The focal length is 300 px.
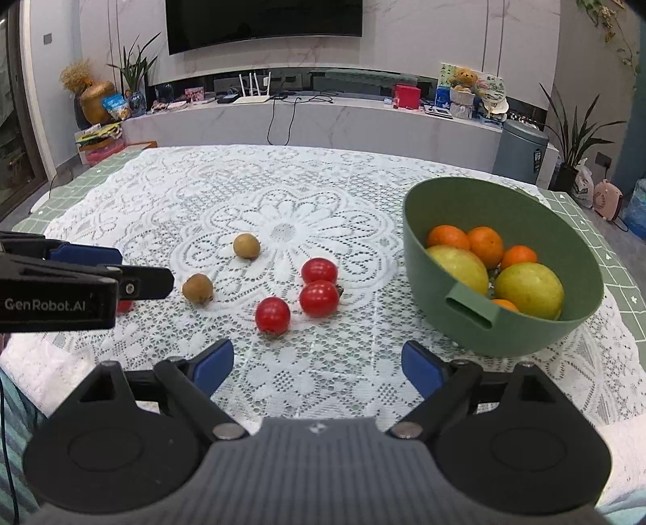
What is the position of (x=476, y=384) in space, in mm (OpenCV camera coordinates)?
(44, 31, 72)

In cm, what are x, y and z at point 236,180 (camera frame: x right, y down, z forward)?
(-12.9, -14.5, 45.3)

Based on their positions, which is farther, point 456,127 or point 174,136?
point 174,136

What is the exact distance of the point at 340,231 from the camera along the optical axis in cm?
34.6

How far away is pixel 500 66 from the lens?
1.189 meters

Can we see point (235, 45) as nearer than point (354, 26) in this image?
No

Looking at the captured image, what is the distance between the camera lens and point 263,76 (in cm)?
150.0

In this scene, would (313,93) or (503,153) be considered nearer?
(503,153)

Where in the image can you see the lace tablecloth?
(162, 210)

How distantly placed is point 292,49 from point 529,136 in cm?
135.6

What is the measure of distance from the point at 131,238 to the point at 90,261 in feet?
0.695

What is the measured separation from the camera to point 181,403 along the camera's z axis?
6.3cm

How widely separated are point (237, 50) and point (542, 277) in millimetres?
1954

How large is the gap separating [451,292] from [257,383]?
0.145m

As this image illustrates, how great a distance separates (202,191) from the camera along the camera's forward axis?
42.7 centimetres

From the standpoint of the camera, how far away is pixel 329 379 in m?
0.209

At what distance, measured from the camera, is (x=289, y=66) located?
1.483 metres

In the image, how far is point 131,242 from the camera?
13.13 inches
